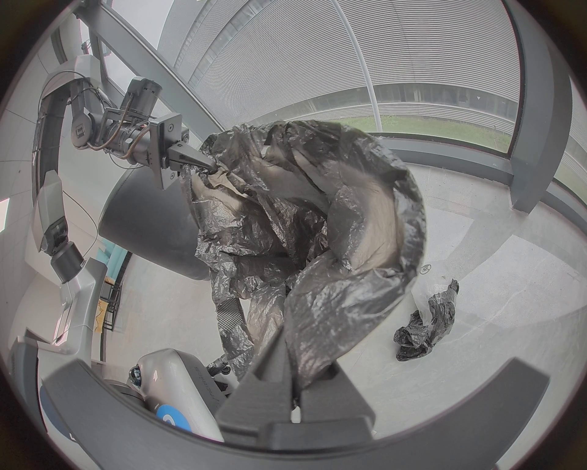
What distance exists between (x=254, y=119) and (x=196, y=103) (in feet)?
1.351

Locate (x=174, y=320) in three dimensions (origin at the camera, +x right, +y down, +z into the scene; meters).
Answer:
(-0.574, 0.414, 0.603)

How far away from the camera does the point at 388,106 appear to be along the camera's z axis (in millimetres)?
362

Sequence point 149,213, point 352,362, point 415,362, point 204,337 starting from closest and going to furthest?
point 415,362 → point 352,362 → point 149,213 → point 204,337

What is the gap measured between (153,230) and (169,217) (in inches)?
2.33

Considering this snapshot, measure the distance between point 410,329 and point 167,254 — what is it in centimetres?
62.6

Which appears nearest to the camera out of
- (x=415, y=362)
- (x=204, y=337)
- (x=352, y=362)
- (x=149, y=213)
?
(x=415, y=362)

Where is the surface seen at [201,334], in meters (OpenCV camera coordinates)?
(-0.339, 0.367, 0.483)

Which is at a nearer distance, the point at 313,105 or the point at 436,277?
the point at 436,277

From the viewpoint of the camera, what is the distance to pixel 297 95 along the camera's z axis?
18.84 inches

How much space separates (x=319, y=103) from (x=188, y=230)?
2.081 feet

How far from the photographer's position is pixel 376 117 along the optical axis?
0.425 m

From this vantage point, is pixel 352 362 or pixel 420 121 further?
pixel 420 121

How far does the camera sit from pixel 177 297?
677 mm

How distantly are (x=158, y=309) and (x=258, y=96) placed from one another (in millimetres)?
1284

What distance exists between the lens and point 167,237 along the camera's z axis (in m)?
0.397

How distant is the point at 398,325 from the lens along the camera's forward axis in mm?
249

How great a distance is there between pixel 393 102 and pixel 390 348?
0.641m

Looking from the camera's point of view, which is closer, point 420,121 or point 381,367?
point 381,367

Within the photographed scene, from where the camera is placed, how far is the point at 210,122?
2.518 feet

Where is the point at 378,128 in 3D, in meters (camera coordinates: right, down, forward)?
(0.303, -0.378, 0.450)

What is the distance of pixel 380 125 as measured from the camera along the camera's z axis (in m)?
0.439

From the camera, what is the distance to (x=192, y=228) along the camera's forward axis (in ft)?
1.456
